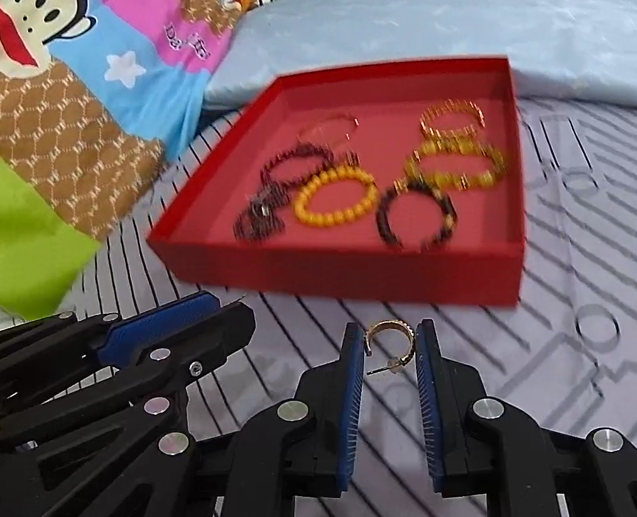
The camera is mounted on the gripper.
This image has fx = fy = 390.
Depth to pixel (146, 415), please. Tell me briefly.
In this image, the depth of pixel (146, 415) is roughly 8.2 cm.

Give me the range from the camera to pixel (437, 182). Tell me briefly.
Measured from the camera, pixel (437, 182) is 26.7 cm away.

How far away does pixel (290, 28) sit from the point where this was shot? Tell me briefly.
From where the picture was taken, pixel (290, 28) is about 54.8 cm away.

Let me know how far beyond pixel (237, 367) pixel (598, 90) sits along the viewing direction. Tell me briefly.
The additional distance from the camera to pixel (598, 90), beyond pixel (237, 367), is 3.5 cm.

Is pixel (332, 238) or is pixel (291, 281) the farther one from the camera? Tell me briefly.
In this photo, of pixel (332, 238) and pixel (291, 281), the more distant one is pixel (332, 238).

